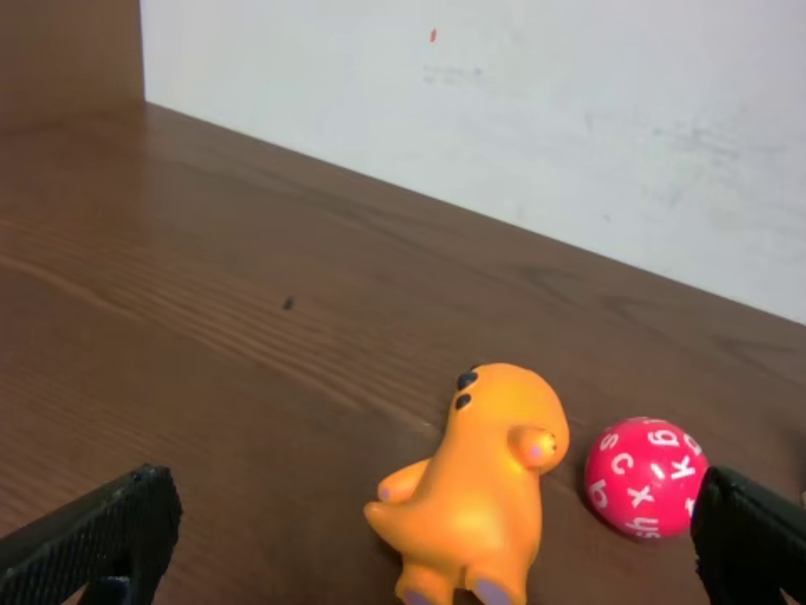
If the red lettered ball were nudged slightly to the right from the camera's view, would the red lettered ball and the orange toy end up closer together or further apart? further apart
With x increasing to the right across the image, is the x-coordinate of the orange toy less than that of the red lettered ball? yes
